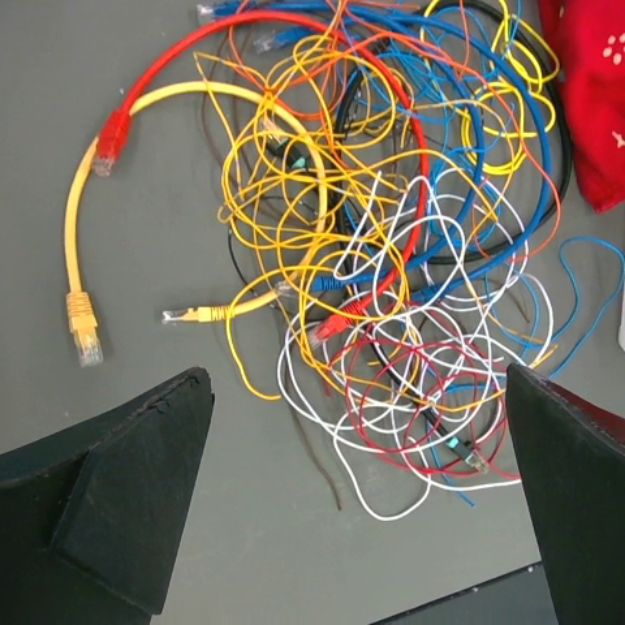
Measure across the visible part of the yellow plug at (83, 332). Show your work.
Real span ≈ 4.3 cm
Edges: (77, 292), (89, 365)
Apparent span = √((89 − 77)² + (365 − 292)²) = 74 px
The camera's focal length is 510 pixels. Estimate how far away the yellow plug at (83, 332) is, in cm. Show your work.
Distance from the camera = focal length × real span ÷ apparent span = 510 × 4.3 ÷ 74 = 29.6 cm
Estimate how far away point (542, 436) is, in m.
0.118
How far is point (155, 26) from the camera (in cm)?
33.8
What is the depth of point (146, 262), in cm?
32.0
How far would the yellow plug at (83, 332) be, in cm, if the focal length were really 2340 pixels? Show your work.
Distance from the camera = focal length × real span ÷ apparent span = 2340 × 4.3 ÷ 74 = 136.0 cm
